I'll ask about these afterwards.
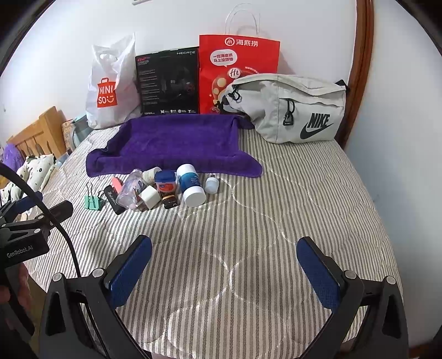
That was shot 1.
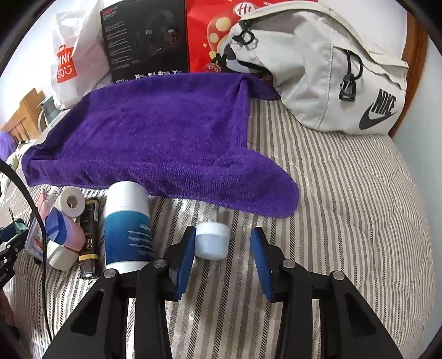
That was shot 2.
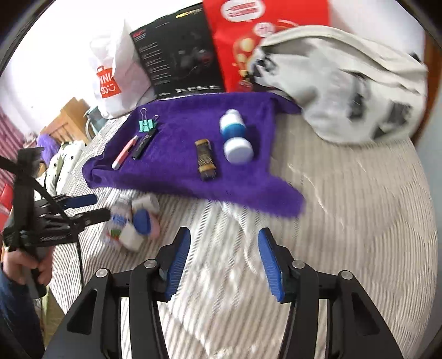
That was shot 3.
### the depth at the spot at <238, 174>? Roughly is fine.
9 inches

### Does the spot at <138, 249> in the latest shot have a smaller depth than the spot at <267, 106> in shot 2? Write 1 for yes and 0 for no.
1

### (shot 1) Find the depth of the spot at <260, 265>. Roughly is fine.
8 inches

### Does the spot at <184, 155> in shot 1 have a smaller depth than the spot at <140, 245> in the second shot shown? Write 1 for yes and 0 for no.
0

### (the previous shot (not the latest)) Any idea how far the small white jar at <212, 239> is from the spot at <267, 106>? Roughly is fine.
9 inches

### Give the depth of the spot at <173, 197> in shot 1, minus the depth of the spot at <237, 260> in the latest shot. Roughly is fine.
4 inches

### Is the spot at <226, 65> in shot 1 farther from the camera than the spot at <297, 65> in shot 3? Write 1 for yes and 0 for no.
1

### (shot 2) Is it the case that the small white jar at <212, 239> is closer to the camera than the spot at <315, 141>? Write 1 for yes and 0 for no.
1

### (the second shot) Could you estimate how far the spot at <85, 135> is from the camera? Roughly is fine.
8 inches

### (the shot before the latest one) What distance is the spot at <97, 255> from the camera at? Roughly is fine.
4 inches

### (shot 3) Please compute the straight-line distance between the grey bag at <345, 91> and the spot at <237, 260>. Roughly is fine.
10 inches

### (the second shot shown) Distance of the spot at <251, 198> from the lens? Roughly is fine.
5 inches

